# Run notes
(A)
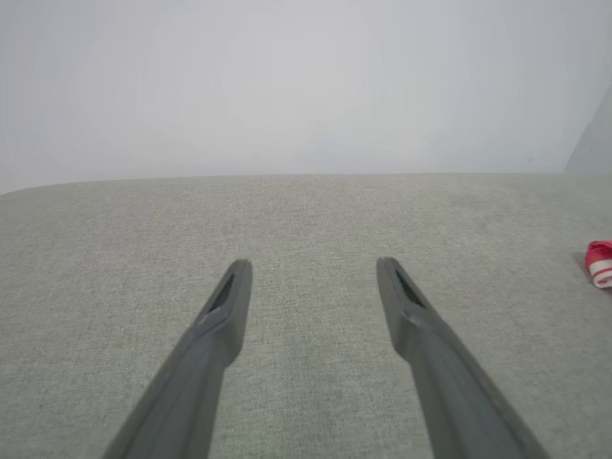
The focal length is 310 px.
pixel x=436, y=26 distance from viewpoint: 47 cm
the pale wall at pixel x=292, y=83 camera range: 48 cm
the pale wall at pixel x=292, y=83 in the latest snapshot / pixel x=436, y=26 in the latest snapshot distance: 24 cm
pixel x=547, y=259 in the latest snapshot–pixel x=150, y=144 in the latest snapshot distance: 54 cm
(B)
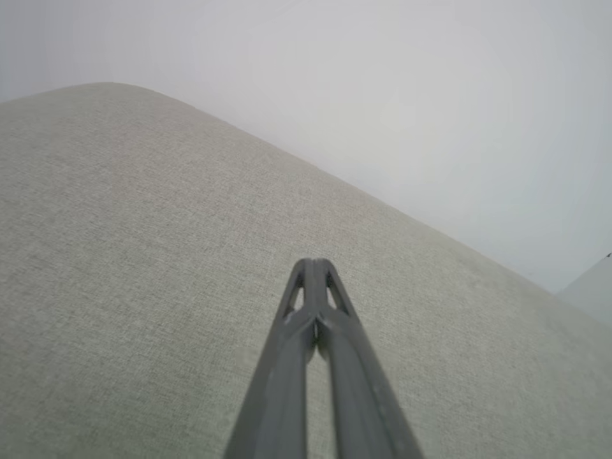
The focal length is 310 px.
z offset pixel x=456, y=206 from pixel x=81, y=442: 52 cm
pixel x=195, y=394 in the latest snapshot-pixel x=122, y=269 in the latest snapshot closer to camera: Pixel x=195, y=394 in the latest snapshot
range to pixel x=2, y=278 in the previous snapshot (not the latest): 24 cm
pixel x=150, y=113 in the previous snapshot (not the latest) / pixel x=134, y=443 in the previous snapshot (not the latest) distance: 51 cm
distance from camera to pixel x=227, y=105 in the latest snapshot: 60 cm
